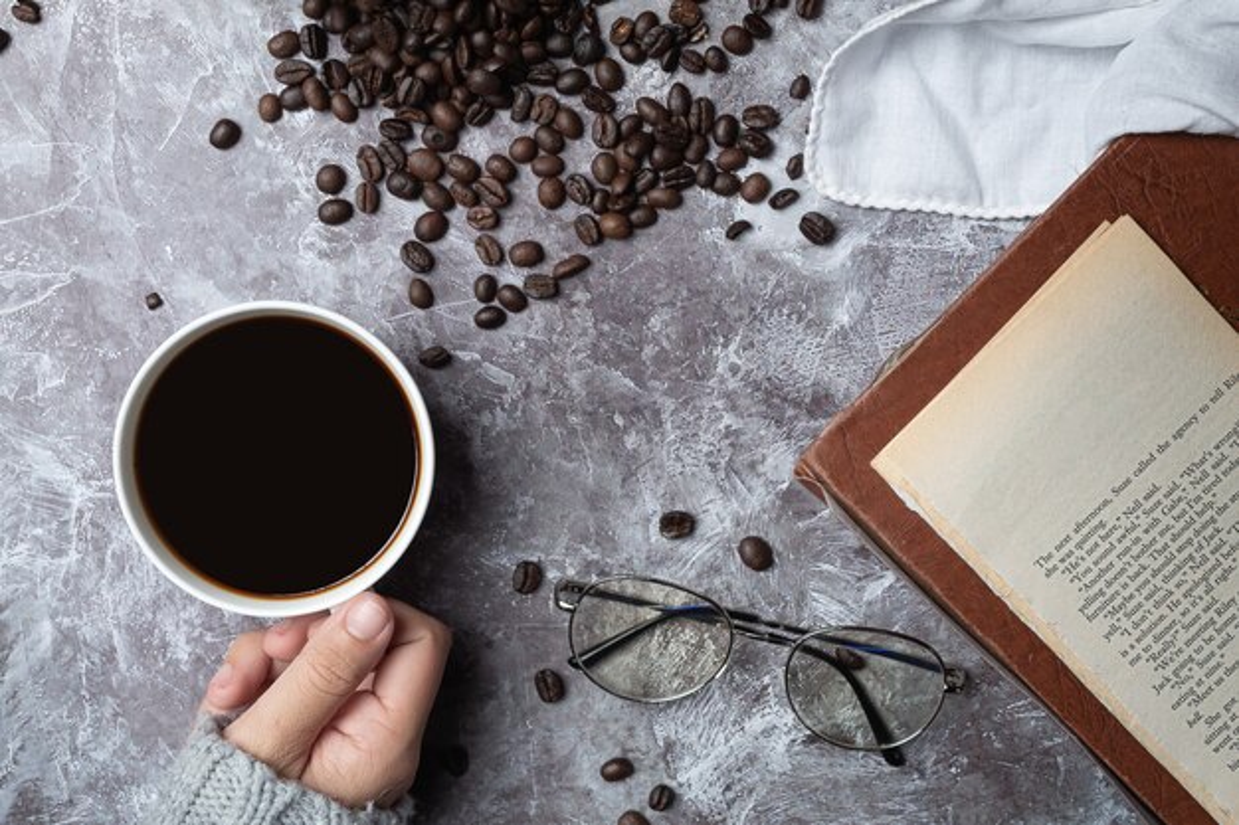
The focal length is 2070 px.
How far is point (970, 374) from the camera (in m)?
0.581
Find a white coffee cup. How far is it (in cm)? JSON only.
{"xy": [192, 574], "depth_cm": 60.6}
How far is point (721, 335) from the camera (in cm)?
66.6
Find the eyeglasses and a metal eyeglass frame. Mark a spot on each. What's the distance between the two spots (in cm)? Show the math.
Eyeglasses: pixel (701, 643), depth ≈ 66.3 cm
Metal eyeglass frame: pixel (757, 632), depth ≈ 66.3 cm
Difference across the image ≈ 1.8 cm
Depth difference = 66.3 − 66.3 = 0.0 cm
Distance = √(difference across the image² + depth difference²) = √(1.8² + 0.0²) = 1.8 cm
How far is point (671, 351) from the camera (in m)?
0.666
